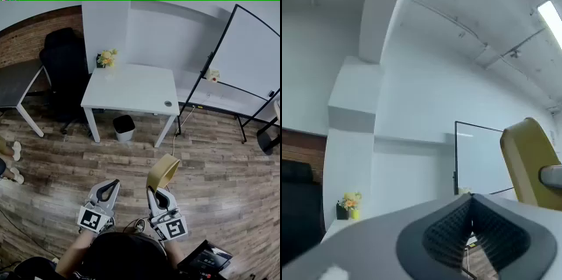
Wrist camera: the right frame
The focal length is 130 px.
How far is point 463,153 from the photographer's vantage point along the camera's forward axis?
1.401 metres

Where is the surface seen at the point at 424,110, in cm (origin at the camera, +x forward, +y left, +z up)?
(149.8, -1.7, 32.9)

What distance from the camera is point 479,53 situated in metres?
1.799

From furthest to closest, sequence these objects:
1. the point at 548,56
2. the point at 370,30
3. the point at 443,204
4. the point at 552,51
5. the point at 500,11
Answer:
1. the point at 548,56
2. the point at 552,51
3. the point at 500,11
4. the point at 370,30
5. the point at 443,204

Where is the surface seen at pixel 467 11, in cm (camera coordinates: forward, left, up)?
(129.7, -48.2, 179.7)

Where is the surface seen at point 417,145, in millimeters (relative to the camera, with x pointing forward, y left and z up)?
(1567, 56, -65)

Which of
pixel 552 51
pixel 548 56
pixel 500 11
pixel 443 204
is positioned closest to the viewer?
pixel 443 204

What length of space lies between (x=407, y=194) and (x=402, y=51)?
168.5 centimetres

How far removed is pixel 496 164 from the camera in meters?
1.544

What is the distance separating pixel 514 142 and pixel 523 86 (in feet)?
10.690

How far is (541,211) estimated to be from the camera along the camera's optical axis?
0.052 m

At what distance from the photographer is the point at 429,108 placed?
1525 millimetres

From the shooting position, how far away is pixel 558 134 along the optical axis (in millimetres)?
2822

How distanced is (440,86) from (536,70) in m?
2.296

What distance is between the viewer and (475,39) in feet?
5.193

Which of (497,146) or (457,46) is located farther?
(457,46)

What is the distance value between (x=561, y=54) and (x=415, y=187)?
340.6 centimetres

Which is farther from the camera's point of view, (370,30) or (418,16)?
(418,16)

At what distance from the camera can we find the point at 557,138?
284.3 cm

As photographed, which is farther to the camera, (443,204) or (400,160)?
(400,160)

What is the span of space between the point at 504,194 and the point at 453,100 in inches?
60.17

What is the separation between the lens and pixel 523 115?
7.411 ft

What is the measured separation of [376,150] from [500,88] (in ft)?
7.653
